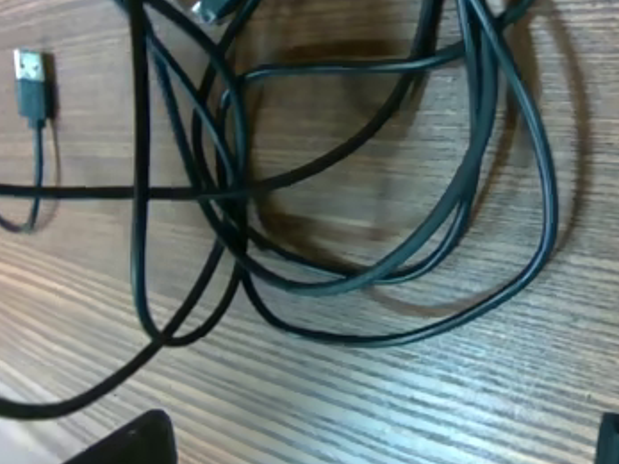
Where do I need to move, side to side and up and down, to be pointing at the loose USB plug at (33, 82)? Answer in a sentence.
To aim the arm at the loose USB plug at (33, 82), jog it 0.165 m to the left and 0.023 m up.
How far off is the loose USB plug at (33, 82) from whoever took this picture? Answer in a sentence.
The camera is separated from the loose USB plug at (33, 82) by 0.260 m.
